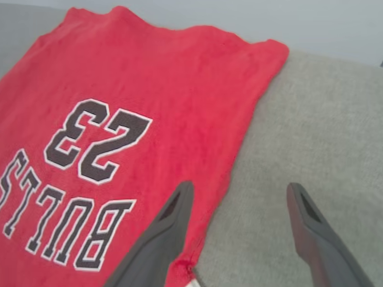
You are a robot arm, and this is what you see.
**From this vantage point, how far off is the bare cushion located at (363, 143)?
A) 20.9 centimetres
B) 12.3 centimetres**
A

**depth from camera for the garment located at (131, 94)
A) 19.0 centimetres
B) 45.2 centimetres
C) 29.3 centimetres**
C

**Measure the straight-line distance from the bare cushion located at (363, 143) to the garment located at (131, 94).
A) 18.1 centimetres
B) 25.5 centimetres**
B

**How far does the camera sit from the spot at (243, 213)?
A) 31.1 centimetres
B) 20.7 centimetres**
B

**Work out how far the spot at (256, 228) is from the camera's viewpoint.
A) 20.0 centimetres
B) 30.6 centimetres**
A

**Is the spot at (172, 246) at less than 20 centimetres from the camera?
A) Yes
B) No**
A

